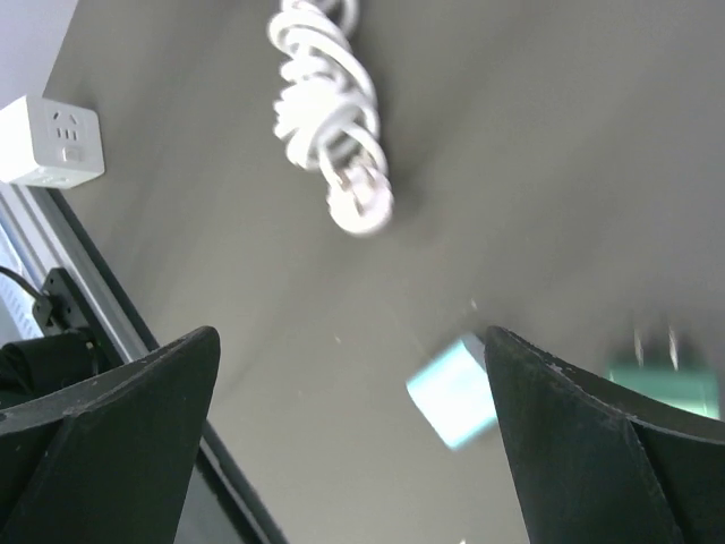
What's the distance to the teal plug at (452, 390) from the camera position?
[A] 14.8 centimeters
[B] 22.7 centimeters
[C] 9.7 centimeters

[B]

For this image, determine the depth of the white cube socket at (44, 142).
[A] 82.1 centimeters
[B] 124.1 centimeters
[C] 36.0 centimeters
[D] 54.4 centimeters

[C]

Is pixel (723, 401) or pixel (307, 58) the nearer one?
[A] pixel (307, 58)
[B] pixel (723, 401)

[B]

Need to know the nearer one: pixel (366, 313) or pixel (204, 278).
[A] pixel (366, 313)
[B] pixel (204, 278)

[A]

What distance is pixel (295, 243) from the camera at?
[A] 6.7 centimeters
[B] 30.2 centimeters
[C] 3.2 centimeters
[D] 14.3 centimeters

[B]

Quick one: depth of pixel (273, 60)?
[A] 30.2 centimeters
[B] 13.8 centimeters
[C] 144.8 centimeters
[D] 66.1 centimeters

[A]

